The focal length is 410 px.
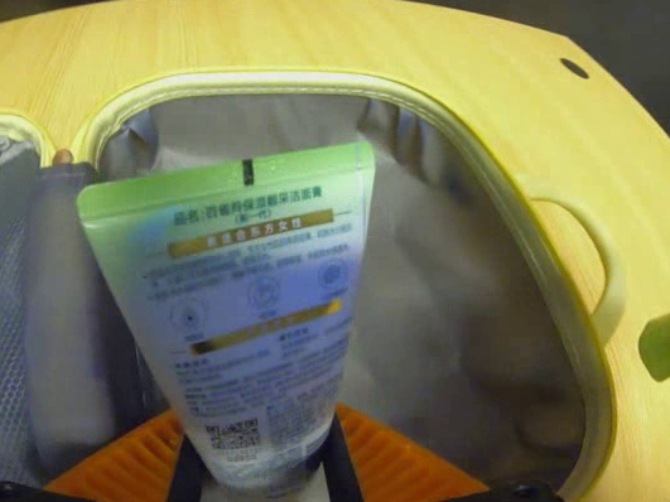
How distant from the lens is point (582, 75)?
49.3 centimetres

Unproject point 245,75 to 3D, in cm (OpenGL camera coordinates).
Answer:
(-4.9, 11.6, -20.8)

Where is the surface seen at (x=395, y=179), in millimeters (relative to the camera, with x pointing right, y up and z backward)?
(40, 51, -252)

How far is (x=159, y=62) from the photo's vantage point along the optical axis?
0.30m

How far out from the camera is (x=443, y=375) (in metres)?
0.20

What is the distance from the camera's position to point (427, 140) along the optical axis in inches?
9.13

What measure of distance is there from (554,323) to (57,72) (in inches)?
17.72

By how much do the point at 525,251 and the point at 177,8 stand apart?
0.45 metres

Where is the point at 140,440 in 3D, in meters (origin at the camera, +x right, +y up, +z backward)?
(-0.056, -0.068, -0.100)

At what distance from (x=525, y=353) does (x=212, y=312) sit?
0.18 m

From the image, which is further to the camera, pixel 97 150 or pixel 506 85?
pixel 506 85

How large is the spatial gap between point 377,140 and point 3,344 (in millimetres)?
253

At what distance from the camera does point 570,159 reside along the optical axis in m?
0.35

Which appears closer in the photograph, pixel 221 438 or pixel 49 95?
pixel 221 438

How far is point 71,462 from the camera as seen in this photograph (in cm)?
10.1

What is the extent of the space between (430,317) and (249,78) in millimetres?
186

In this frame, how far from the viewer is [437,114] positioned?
0.22 meters

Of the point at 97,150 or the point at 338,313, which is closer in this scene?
the point at 338,313

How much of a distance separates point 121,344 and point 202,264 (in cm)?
11.1

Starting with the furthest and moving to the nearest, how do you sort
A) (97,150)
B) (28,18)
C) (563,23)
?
(563,23)
(28,18)
(97,150)

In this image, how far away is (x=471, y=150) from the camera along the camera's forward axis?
208 millimetres

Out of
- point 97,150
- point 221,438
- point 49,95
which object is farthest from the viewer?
point 49,95

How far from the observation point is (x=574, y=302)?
0.550 feet
